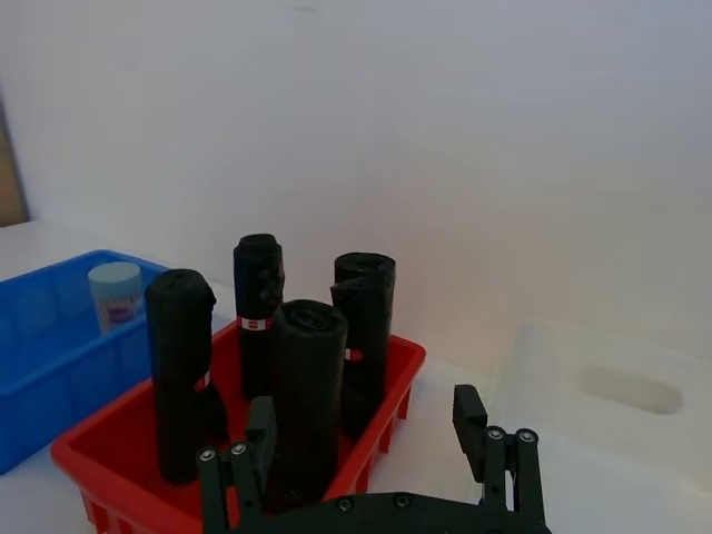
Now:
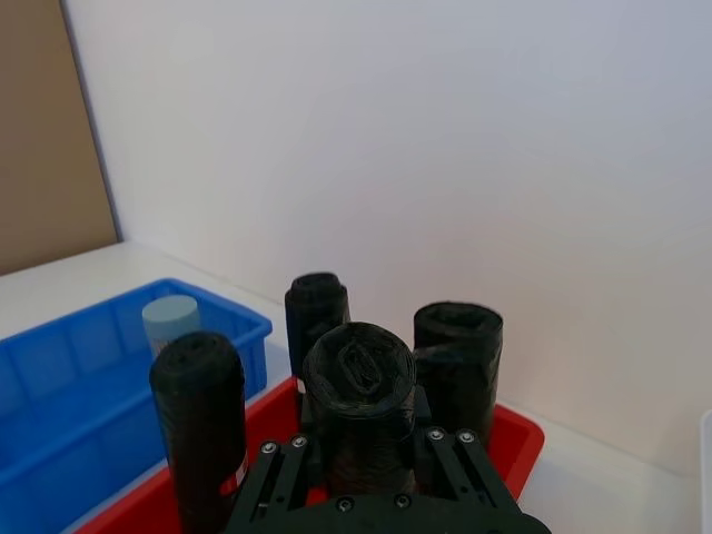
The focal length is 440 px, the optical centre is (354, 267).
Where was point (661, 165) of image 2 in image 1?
[500, 163]
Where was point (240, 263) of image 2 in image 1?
[167, 239]
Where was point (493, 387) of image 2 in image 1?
[389, 310]
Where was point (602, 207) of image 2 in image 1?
[465, 192]
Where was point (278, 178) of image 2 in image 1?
[209, 162]
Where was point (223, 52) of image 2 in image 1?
[157, 45]
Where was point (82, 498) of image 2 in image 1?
[51, 426]
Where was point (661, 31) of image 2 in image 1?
[498, 73]
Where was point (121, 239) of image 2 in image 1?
[30, 218]
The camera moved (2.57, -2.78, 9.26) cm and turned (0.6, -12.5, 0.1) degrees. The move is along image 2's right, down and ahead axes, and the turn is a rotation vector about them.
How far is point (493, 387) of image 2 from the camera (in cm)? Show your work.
Match in image 1: (389, 310)
Lens distortion: small
Corrected for the turn = (389, 310) rotated by (-0.6, 12.5, -0.1) degrees = (489, 316)
Shift in y = 316 - 387 = -71 px
Pixels from centre = 316 - 267 = 49 px
Depth = (focal length × move down - pixels from centre × move ahead) / shift = (440 × (-2.78) - 49 × 9.26) / (-71) = (-1223.2 - 453.74) / (-71) = -1676.94 / (-71) = 23.6 cm
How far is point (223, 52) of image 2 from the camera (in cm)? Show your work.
Match in image 1: (157, 45)
Lens distortion: small
Corrected for the turn = (157, 45) rotated by (-0.6, 12.5, -0.1) degrees = (264, 66)
Shift in x = 264 - 223 = 41 px
Pixels from centre = 264 - 354 = -90 px
Depth = (focal length × move right - pixels from centre × move ahead) / shift = (440 × 2.57 - (-90) × 9.26) / 41 = (1130.8 - (-833.4)) / 41 = 1964.2 / 41 = 47.9 cm
